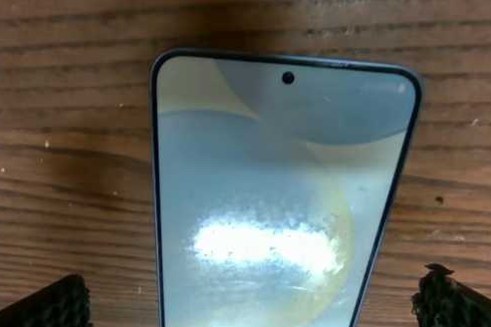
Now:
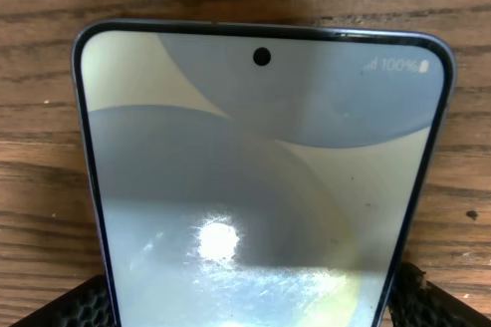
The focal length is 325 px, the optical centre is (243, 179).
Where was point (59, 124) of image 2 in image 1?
[129, 122]
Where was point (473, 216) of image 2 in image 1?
[440, 201]
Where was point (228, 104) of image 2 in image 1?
[261, 111]
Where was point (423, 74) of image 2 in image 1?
[400, 93]
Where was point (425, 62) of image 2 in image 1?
[402, 85]
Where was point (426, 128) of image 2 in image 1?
[403, 132]
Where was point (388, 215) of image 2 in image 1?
[375, 197]
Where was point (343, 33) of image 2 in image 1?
[346, 63]
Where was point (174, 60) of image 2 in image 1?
[225, 79]
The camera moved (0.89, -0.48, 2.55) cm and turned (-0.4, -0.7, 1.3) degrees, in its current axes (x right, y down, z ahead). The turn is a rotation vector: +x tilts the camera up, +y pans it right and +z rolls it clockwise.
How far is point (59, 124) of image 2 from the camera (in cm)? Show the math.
Match in image 1: (129, 122)
Lens distortion: small
With the camera's turn undone = (129, 122) rotated by (0.4, 0.7, -1.3) degrees = (132, 122)
Shift in x = 132 − 59 = 73 px
Pixels from centre = 132 − 243 = -111 px
Depth = (focal length × move right − pixels from centre × move ahead) / shift = (325 × 0.89 − (-111) × 2.55) / 73 = (289.25 − (-283.05)) / 73 = 572.3 / 73 = 7.8 cm
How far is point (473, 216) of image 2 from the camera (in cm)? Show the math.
Match in image 1: (440, 201)
Lens distortion: small
With the camera's turn undone = (440, 201) rotated by (0.4, 0.7, -1.3) degrees = (446, 194)
Shift in x = 446 − 473 = -27 px
Pixels from centre = 446 − 243 = 203 px
Depth = (focal length × move right − pixels from centre × move ahead) / shift = (325 × 0.89 − 203 × 2.55) / (-27) = (289.25 − 517.65) / (-27) = -228.4 / (-27) = 8.5 cm
